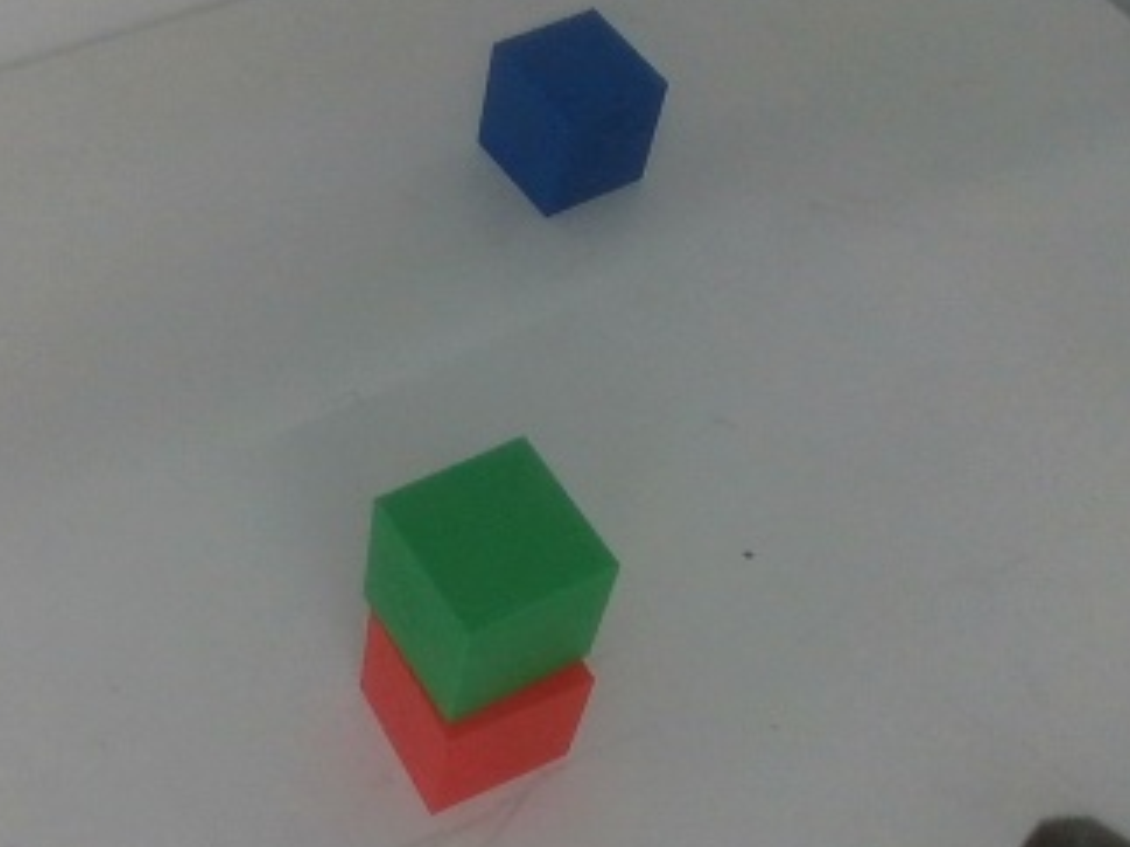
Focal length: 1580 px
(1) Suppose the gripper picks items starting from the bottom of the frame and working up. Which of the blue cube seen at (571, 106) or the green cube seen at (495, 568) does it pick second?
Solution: The blue cube.
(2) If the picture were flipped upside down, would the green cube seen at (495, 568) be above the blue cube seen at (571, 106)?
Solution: Yes.
